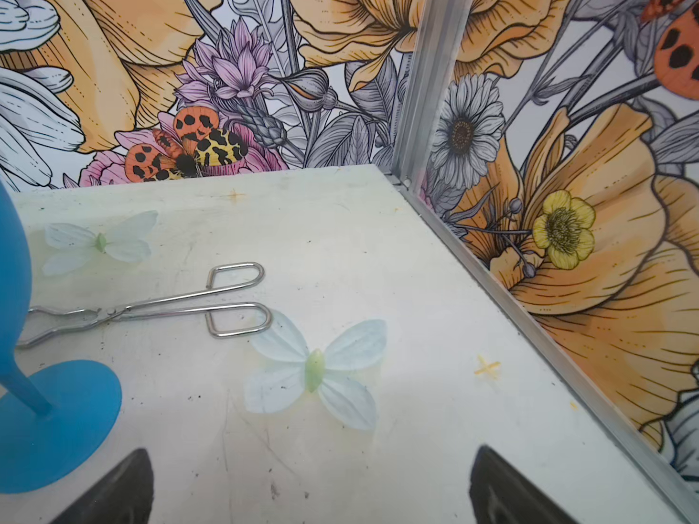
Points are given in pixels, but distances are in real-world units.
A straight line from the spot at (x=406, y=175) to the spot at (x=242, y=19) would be 0.280 m long.
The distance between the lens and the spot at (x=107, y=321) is 0.220 m.
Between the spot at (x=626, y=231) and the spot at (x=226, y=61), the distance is 0.405 m.
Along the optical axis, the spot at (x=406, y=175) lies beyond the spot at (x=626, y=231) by 0.231 m.
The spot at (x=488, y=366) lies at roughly 0.240 m from the camera.
